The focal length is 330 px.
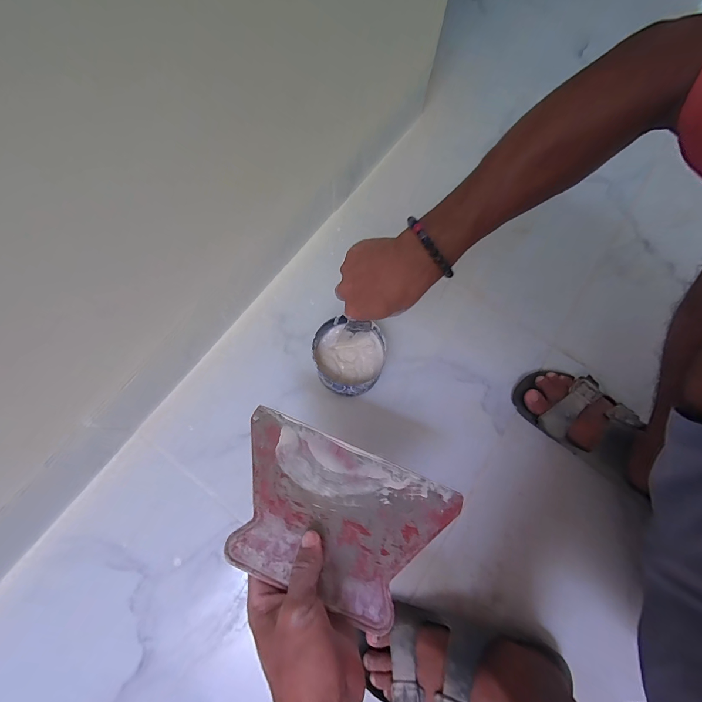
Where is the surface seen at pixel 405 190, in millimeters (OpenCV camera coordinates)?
(104, -307, 632)

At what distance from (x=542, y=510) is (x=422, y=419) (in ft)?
0.675

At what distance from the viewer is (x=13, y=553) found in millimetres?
434

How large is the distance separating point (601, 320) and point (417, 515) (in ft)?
1.591

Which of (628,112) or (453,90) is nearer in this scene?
(628,112)

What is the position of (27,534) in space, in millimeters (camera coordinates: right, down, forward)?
(-431, 245, 440)

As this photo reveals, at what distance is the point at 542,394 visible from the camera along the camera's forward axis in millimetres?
497

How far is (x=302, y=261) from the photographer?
1.951ft

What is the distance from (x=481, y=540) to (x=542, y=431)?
184 mm

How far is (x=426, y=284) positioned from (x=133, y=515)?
1.634 feet

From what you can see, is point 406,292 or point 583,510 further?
point 583,510

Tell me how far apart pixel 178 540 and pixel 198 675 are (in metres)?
0.154

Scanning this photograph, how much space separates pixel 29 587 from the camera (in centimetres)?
42.9

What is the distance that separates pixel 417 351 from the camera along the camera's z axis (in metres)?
0.534

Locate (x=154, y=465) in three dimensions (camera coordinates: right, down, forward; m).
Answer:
(-0.284, 0.164, 0.476)

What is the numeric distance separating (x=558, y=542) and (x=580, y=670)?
0.137 meters

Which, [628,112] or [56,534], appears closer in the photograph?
[628,112]

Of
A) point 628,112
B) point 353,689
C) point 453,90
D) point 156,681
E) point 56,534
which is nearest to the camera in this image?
point 353,689

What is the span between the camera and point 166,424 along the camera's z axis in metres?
0.494

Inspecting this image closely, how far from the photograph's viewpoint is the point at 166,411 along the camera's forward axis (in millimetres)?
501

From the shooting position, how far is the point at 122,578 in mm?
439

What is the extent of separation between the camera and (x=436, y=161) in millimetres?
639

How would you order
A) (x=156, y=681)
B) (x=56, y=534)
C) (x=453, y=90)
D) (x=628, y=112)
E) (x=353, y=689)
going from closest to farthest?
(x=353, y=689), (x=628, y=112), (x=156, y=681), (x=56, y=534), (x=453, y=90)
